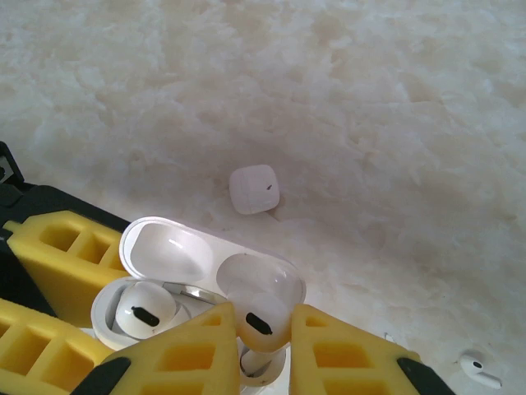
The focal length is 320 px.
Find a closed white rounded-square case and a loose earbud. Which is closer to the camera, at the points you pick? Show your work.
Closed white rounded-square case: pixel (253, 188), depth ~ 29.5 cm
Loose earbud: pixel (481, 369), depth ~ 25.0 cm
Compare the depths: 25.0 < 29.5
Closer to the camera: loose earbud
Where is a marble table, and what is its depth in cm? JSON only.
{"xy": [394, 123], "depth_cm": 32.5}
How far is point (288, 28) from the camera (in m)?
0.38
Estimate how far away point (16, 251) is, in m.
0.10
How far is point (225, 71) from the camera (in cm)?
36.6
